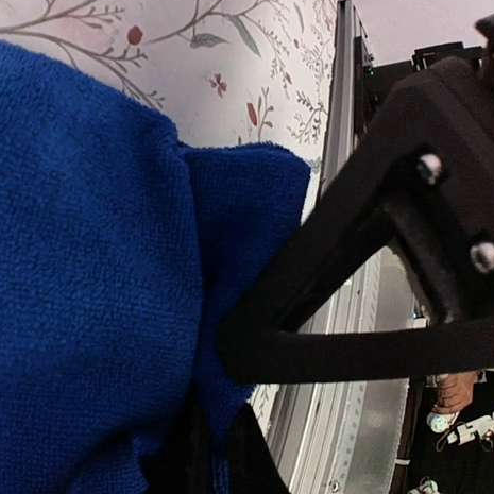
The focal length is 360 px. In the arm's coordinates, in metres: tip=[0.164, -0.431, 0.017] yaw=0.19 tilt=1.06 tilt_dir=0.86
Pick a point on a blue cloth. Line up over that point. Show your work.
Blue cloth: at (68, 250)
Going straight down, the gripper lands at: (184, 408)
Error right in the image ≈ -0.041 m
Error up in the image ≈ 0.046 m
Image right, in the arm's axes = (cos(yaw), sin(yaw)) = (cos(0.19), sin(0.19)) = (0.982, 0.189)
Image up, in the arm's axes = (-sin(yaw), cos(yaw)) = (-0.189, 0.982)
Move = error right × image right + error up × image up = -0.041 × (0.982, 0.189) + 0.046 × (-0.189, 0.982) = (-0.049, 0.037) m
Target = tip + move = (0.164, -0.431) + (-0.049, 0.037) = (0.115, -0.394) m
Distance to move = √((-0.049)² + 0.037²) = 0.061 m
Lined up to begin with (within 0.02 m)? 0.061 ≥ 0.02, so no
